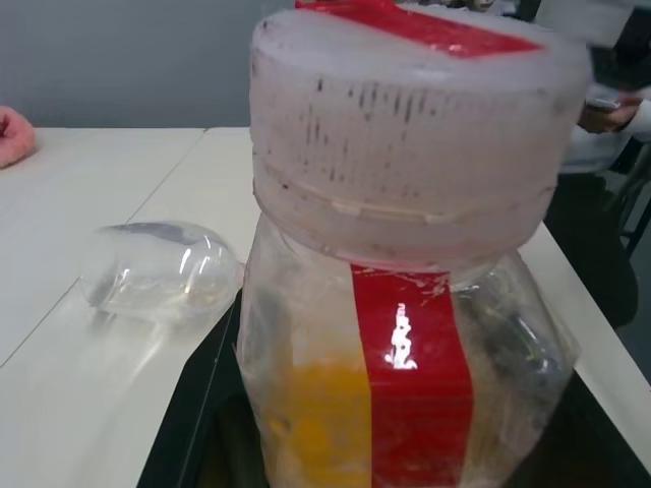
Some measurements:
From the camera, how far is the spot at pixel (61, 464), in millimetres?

209

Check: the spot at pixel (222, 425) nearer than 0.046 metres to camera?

nope

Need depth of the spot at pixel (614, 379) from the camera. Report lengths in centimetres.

24.1

